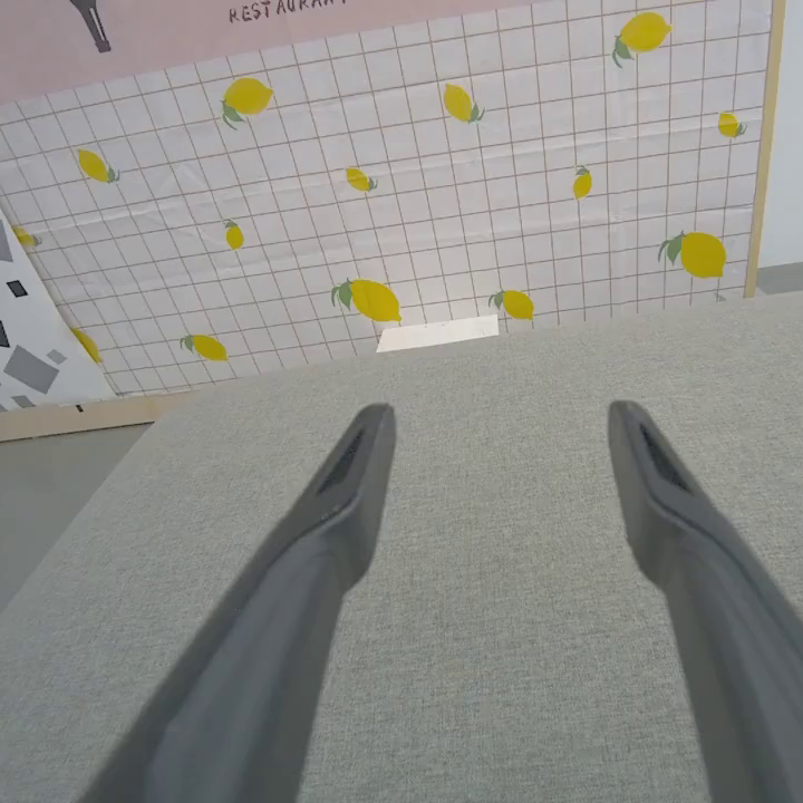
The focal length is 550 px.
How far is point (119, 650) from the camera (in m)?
0.276
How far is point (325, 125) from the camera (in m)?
0.830
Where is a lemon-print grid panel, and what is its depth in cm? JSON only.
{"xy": [436, 200], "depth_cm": 89.6}
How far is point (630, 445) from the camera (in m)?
0.097
